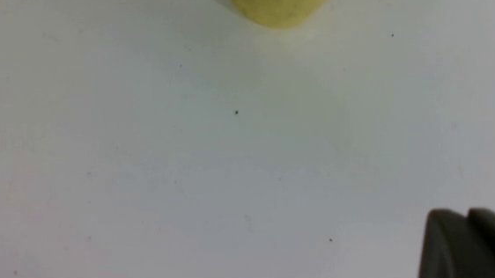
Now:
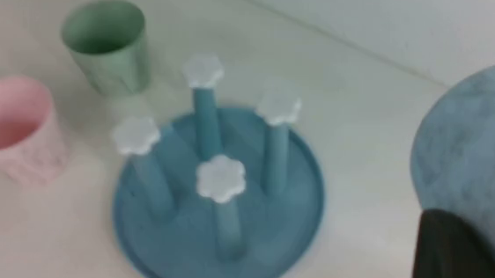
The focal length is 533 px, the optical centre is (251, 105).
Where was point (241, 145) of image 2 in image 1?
out of view
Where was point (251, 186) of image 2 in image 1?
out of view
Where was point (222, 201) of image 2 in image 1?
out of view
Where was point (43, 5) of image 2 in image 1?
out of view
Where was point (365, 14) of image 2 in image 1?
out of view
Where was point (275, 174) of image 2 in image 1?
out of view
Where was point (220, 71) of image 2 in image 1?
out of view
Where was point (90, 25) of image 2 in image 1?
out of view
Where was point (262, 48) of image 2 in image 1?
out of view
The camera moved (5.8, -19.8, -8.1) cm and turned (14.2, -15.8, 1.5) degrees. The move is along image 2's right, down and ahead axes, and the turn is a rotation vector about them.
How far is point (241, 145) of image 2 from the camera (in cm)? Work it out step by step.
Same point in image 1: out of view, so can't triangulate
Depth by eye ~ 52.2 cm
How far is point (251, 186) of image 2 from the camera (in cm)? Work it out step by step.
Same point in image 1: out of view, so can't triangulate
Depth by eye ~ 49.5 cm
